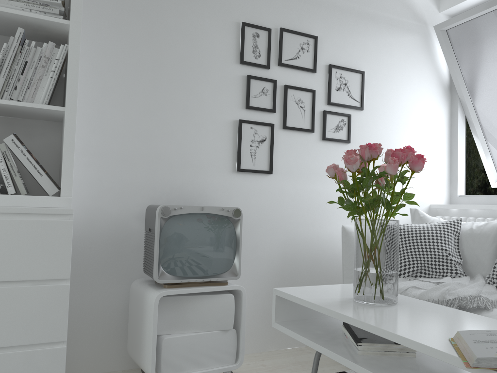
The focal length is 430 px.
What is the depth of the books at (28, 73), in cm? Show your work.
Endpoints: (38, 46), (18, 101)
Real size ≈ 25.7 cm
Size in pixels = sqrt((38 - 18)^2 + (101 - 46)^2) = 59 px
Distance = focal length * real size / size in pixels = 430 * 25.7 / 59 = 187.3 cm
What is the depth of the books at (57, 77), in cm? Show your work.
Endpoints: (67, 44), (45, 104)
Real size ≈ 28.7 cm
Size in pixels = sqrt((67 - 45)^2 + (104 - 44)^2) = 64 px
Distance = focal length * real size / size in pixels = 430 * 28.7 / 64 = 192.8 cm
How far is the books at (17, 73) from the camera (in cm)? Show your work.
Endpoints: (27, 42), (5, 99)
Real size ≈ 26.6 cm
Size in pixels = sqrt((27 - 5)^2 + (99 - 42)^2) = 61 px
Distance = focal length * real size / size in pixels = 430 * 26.6 / 61 = 187.5 cm
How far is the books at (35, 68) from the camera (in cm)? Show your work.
Endpoints: (45, 43), (24, 102)
Real size ≈ 27.9 cm
Size in pixels = sqrt((45 - 24)^2 + (102 - 43)^2) = 63 px
Distance = focal length * real size / size in pixels = 430 * 27.9 / 63 = 190.4 cm
